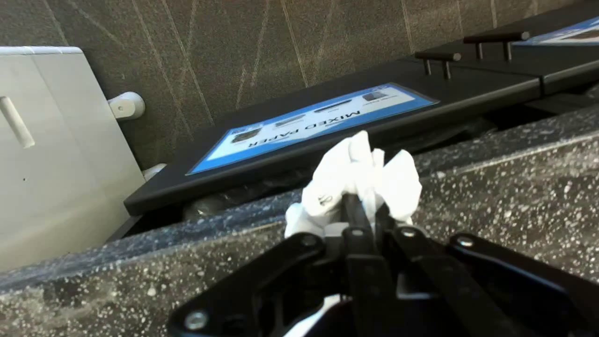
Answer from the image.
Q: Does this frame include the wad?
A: Yes.
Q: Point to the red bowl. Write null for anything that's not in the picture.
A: null
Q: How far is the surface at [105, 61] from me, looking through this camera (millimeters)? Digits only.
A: 987
